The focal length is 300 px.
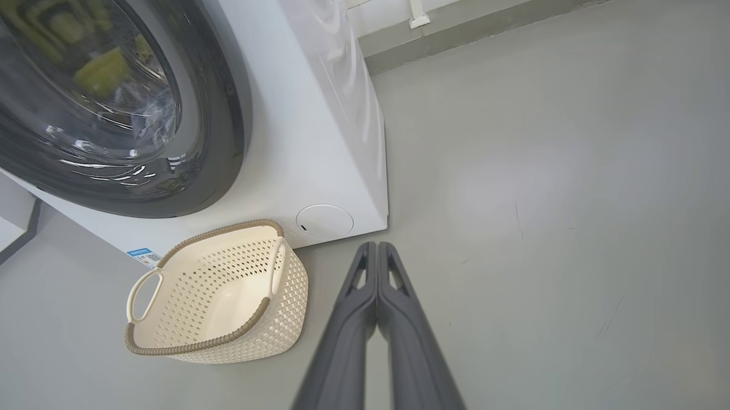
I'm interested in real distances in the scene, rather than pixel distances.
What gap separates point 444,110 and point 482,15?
419 millimetres

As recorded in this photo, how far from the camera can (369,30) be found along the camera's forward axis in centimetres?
108.4

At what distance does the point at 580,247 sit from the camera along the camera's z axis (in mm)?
420

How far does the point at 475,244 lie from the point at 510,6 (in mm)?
853

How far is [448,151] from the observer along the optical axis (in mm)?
665

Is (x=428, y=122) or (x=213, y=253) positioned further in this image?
(x=428, y=122)

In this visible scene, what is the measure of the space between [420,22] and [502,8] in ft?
0.859

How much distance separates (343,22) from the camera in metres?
0.557

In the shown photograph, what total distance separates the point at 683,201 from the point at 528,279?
25.7 cm

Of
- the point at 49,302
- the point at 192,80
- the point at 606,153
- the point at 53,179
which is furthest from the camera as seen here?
the point at 49,302

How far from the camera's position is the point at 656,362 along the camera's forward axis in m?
0.307

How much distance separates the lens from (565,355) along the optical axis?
13.52 inches

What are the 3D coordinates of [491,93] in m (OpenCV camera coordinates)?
(0.332, -0.291, 0.755)

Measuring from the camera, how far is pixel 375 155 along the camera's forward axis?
1.924 ft

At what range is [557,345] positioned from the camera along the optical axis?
35.3 centimetres

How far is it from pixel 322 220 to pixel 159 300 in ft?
1.093

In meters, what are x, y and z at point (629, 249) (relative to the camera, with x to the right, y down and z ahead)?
(0.366, 0.062, 0.392)

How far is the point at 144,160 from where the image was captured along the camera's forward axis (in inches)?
17.19

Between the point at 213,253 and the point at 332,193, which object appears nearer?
the point at 332,193

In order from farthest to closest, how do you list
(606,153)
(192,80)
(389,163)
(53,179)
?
(389,163)
(606,153)
(53,179)
(192,80)

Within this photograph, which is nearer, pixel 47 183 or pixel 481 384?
pixel 481 384

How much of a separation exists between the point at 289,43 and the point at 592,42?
2.782ft

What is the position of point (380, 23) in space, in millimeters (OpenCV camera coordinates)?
(59, -672, 1069)
